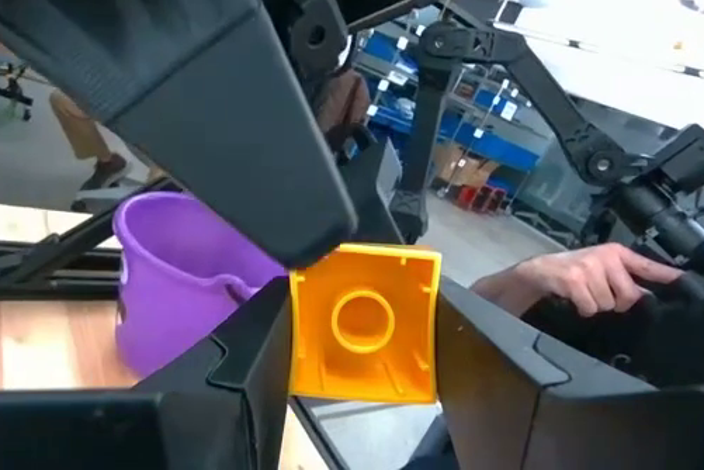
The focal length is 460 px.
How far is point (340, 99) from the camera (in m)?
3.219
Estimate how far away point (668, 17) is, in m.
4.531
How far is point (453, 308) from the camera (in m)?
0.086
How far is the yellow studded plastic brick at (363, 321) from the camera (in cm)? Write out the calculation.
Actual size ≈ 3.3 cm
Edges: (361, 398), (366, 245)
Size in pixels = sqrt((366 - 361)^2 + (398 - 245)^2) = 153 px
Depth = focal length * actual size / size in pixels = 460 * 3.3 / 153 = 9.9 cm
